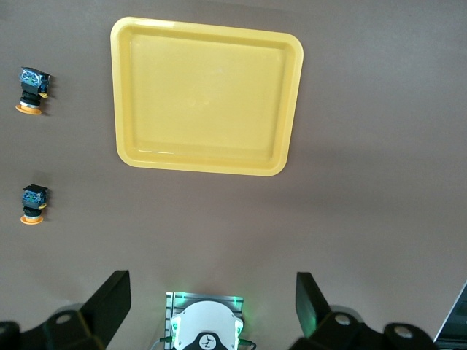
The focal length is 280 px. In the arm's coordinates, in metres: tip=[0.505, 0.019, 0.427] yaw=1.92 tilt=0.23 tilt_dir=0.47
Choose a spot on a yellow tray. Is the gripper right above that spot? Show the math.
Yellow tray: at (205, 94)
Where the gripper would land: (221, 134)
Offset right in the picture ≈ -0.029 m
Offset up in the picture ≈ 0.080 m
Picture right, in the arm's axes = (cos(yaw), sin(yaw)) = (cos(1.92), sin(1.92)) = (-0.342, 0.940)
Picture up, in the arm's axes = (-sin(yaw), cos(yaw)) = (-0.940, -0.342)
Move = offset right × picture right + offset up × picture up = -0.029 × (-0.342, 0.940) + 0.080 × (-0.940, -0.342) = (-0.065, -0.055) m
Target = tip + move = (0.505, 0.019) + (-0.065, -0.055) = (0.440, -0.036) m
Length of the move = √((-0.065)² + (-0.055)²) = 0.085 m
Lined up (within 0.02 m)? 0.085 ≥ 0.02, so no
